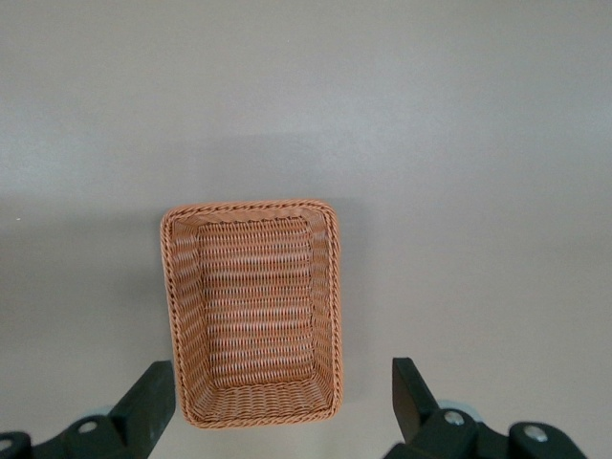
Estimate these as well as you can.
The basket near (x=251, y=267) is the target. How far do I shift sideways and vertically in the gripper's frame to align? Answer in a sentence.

It's 7.2 cm left and 4.3 cm down.

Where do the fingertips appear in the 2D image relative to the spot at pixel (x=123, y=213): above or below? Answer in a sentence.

The fingertips appear below the spot at pixel (x=123, y=213) in the 2D image.

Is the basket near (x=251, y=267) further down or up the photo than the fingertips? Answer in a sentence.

The basket near (x=251, y=267) is further up in the photo.

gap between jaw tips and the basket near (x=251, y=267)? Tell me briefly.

Roughly 41.4 cm.

